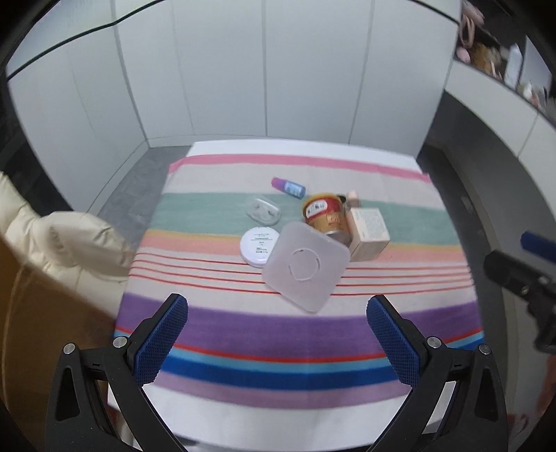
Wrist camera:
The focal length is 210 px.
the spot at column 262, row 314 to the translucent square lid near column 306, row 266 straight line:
7.8 centimetres
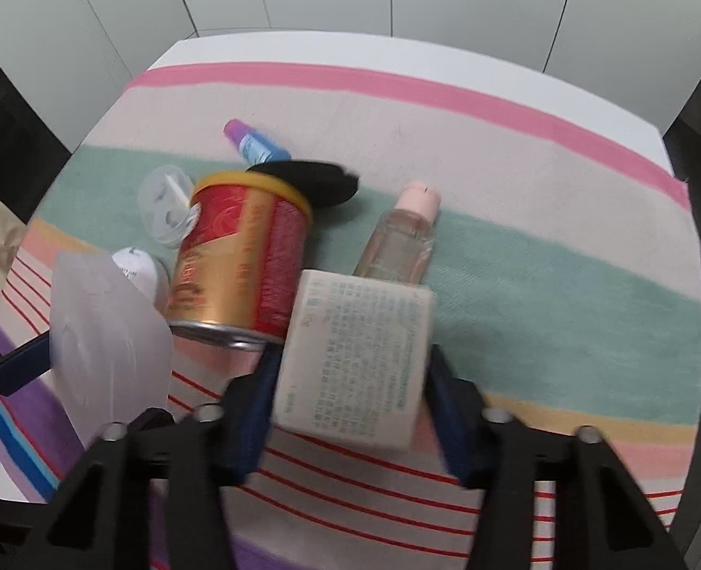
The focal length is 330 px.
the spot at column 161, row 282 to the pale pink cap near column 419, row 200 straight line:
13.8 centimetres
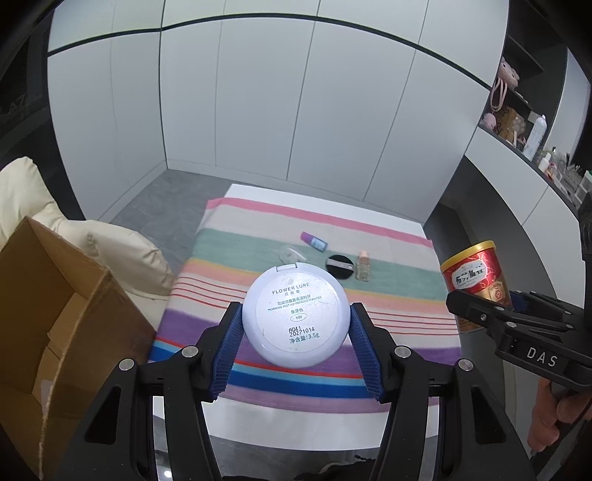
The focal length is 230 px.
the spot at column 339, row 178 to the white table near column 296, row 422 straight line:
118.8 centimetres
